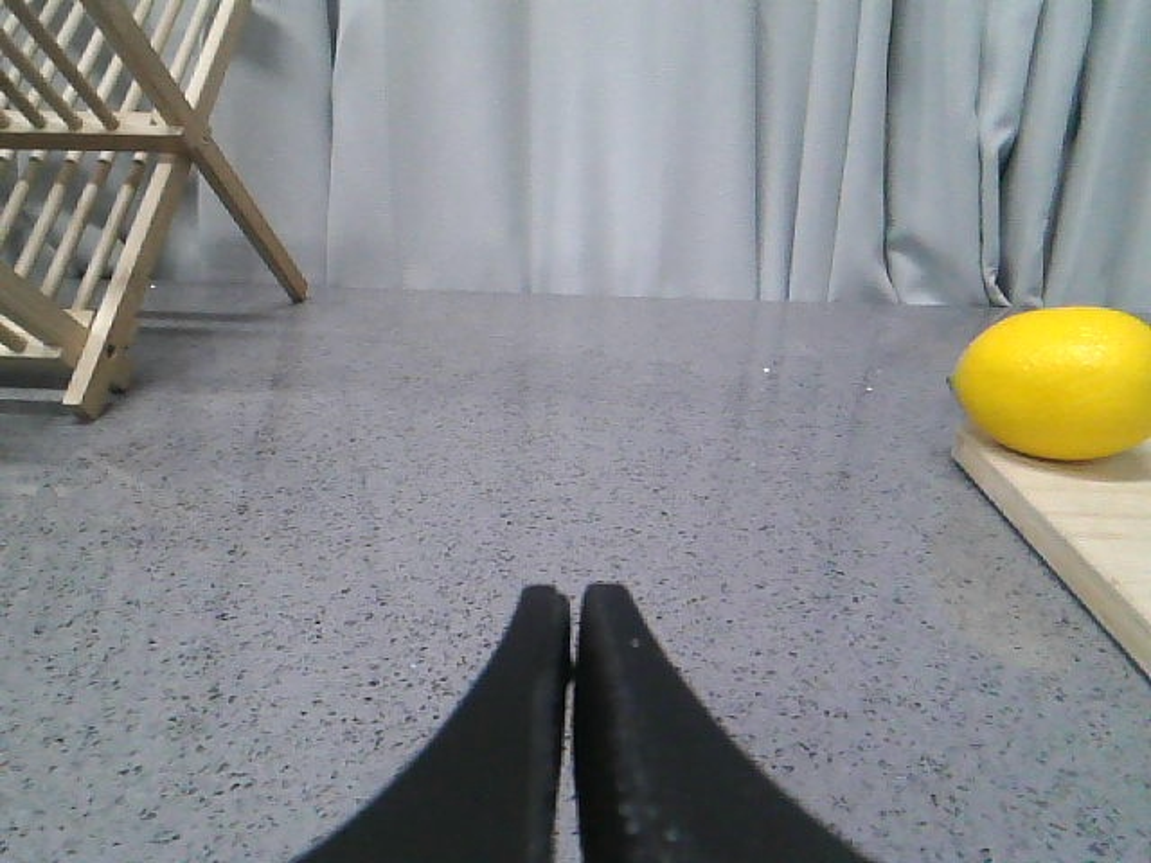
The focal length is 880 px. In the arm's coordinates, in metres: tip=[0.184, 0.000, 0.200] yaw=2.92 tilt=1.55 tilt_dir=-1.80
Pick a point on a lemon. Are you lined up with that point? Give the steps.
Lemon: at (1058, 380)
Spot straight below the gripper: below the picture
Gap right in the picture ≈ 0.201 m
Gap up in the picture ≈ 0.242 m
Picture right, in the arm's axes = (cos(yaw), sin(yaw)) = (cos(2.92), sin(2.92)) = (-0.976, 0.220)
Picture up, in the arm's axes = (-sin(yaw), cos(yaw)) = (-0.220, -0.976)
Move = gap right * picture right + gap up * picture up = 0.201 * (-0.976, 0.220) + 0.242 * (-0.220, -0.976) = (-0.249, -0.192) m
New position = tip + move = (0.184, 0.000) + (-0.249, -0.192) = (-0.065, -0.192) m
Distance to move = sqrt((-0.249)^2 + (-0.192)^2) = 0.314 m
Lined up (within 0.02 m)? 0.314 >= 0.02, so no
